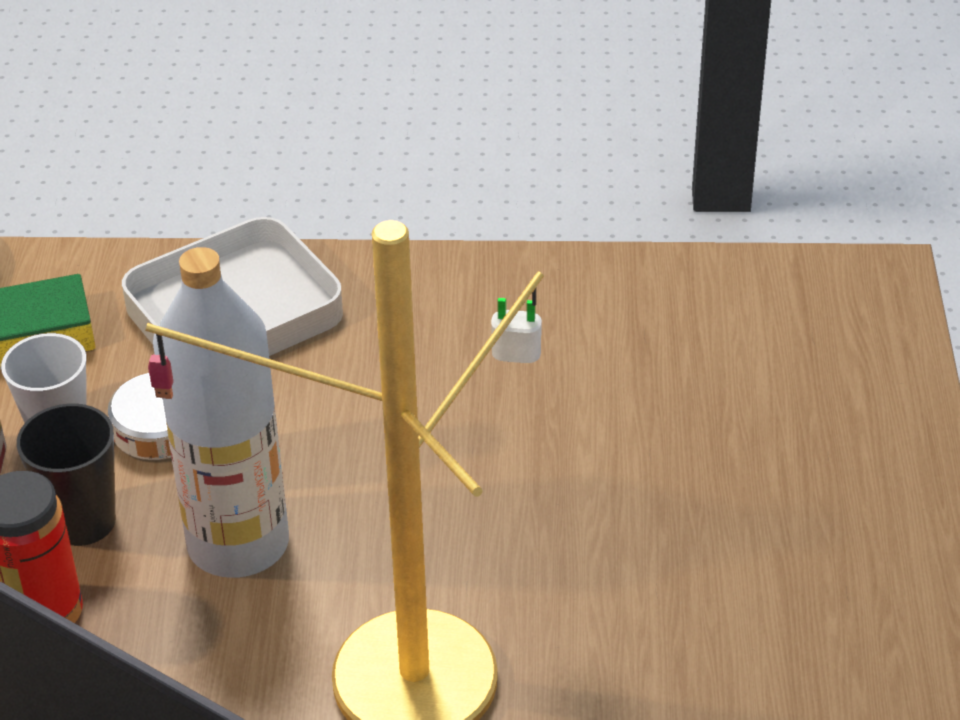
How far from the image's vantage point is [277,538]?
1.73m

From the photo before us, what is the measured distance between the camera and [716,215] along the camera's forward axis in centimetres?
314.8

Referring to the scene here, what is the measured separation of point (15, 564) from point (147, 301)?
433 millimetres

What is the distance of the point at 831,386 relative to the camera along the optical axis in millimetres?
1887

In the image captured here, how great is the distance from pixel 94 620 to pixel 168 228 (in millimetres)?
1515

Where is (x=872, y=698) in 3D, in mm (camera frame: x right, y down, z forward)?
(310, 267, 1625)

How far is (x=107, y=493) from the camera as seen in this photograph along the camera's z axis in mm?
1729

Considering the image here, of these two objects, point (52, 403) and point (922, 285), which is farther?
point (922, 285)

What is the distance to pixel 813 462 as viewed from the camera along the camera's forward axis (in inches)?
71.49

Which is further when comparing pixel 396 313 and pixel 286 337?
pixel 286 337

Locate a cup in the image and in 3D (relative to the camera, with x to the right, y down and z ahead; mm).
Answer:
(45,373), at (-391, 12, 1851)

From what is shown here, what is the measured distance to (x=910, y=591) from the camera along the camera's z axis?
1.71 meters

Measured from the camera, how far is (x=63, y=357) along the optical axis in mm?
1841

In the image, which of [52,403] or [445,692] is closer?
[445,692]

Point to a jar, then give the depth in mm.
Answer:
(37, 544), 1602 mm

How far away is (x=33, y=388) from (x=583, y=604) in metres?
0.51

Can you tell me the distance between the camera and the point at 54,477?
1682mm

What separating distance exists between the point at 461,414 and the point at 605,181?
55.22 inches

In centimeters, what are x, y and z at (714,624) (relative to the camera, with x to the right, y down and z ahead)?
(19.2, 21.6, 168.2)
